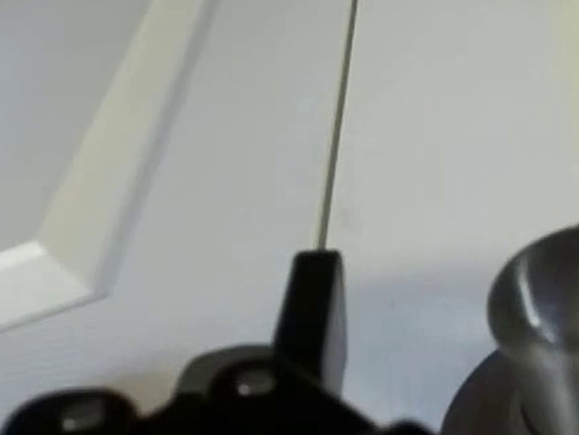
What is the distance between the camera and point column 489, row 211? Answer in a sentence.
Point column 489, row 211 appears at a camera distance of 254 millimetres.
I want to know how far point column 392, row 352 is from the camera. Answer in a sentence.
Seen from the camera, point column 392, row 352 lies at a depth of 228 millimetres.
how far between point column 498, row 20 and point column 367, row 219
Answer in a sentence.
The estimated distance from point column 367, row 219 to point column 498, row 20 is 106 millimetres.
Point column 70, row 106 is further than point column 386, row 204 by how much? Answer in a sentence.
Seen from the camera, point column 70, row 106 lies further off than point column 386, row 204 by about 169 millimetres.
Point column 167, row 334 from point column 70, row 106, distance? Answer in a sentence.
Measured in 3D, the distance from point column 167, row 334 to point column 70, row 106 is 198 millimetres.
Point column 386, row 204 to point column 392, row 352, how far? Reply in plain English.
Straight-line distance, point column 386, row 204 to point column 392, row 352: 59 millimetres.
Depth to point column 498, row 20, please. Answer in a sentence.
From the viewpoint of this photo, point column 498, row 20 is 334 millimetres away.
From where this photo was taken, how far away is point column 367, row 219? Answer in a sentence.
The camera sees point column 367, row 219 at a depth of 273 millimetres.
